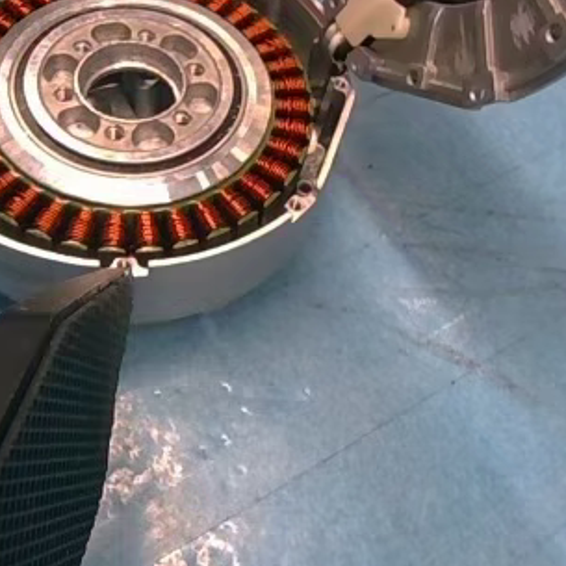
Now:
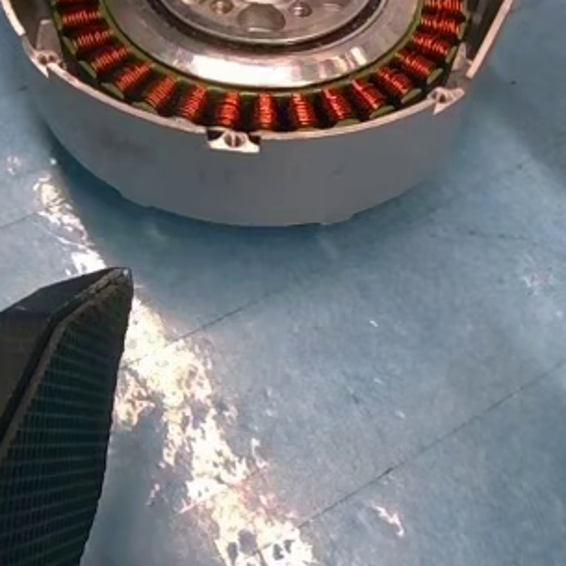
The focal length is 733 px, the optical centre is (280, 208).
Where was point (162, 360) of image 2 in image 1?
hidden
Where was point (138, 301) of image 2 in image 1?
hidden
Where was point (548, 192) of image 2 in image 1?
[388, 269]
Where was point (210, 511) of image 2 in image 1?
hidden
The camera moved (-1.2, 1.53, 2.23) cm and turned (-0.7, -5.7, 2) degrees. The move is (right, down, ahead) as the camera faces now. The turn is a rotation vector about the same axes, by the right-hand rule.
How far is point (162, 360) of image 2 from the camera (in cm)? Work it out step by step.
In image 1: hidden, so can't triangulate
Depth by eye ≈ 12.9 cm
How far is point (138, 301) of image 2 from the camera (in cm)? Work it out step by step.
In image 1: hidden, so can't triangulate
Depth by eye ≈ 13.5 cm
